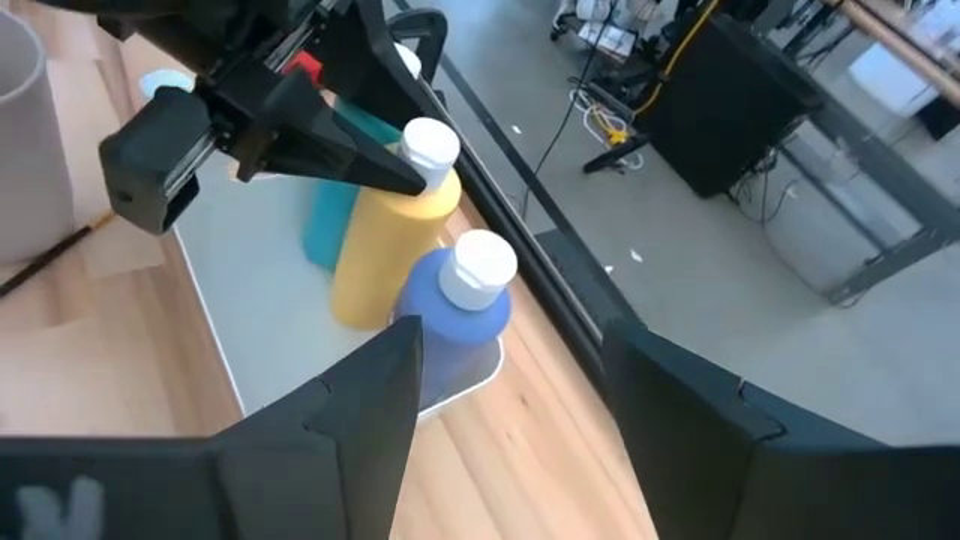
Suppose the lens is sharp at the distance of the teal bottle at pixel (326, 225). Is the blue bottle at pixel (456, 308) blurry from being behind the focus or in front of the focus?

In front of the focus

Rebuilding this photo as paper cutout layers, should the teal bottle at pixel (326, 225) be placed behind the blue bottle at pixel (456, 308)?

Yes

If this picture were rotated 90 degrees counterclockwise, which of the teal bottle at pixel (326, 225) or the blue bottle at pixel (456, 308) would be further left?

The teal bottle

